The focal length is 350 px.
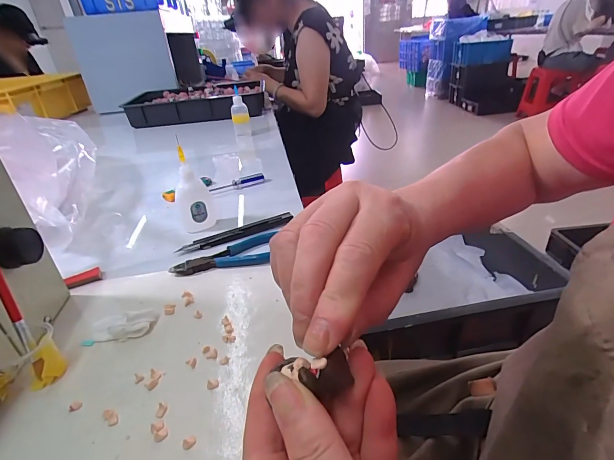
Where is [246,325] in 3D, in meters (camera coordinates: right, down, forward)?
(-0.050, 0.079, 0.287)

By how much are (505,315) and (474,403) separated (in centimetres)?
25.0

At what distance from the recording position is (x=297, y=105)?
1.265m

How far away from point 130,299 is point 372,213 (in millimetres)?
263

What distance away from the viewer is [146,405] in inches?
9.07

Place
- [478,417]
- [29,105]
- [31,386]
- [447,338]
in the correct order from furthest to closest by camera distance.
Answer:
[29,105] → [447,338] → [478,417] → [31,386]

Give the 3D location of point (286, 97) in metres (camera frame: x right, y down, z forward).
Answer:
(-0.074, -0.473, 1.239)

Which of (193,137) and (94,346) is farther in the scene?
(193,137)

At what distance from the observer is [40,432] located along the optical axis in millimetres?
218

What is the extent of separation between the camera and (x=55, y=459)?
0.666ft

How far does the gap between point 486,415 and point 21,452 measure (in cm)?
35.5

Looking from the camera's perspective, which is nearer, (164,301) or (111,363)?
(111,363)

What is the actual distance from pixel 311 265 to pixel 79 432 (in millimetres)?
192

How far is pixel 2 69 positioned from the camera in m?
1.710

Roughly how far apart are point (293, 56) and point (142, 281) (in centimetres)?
106.8

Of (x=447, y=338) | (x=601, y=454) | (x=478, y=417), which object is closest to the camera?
(x=601, y=454)

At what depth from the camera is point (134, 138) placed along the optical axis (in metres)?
1.086

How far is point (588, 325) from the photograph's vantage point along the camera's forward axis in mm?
183

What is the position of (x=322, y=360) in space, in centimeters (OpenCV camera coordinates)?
(0.7, 5.4, 14.3)

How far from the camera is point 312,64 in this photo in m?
1.176

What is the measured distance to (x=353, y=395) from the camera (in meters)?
0.154

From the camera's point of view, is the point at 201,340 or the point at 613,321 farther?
the point at 201,340

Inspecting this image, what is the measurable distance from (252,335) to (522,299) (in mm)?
471
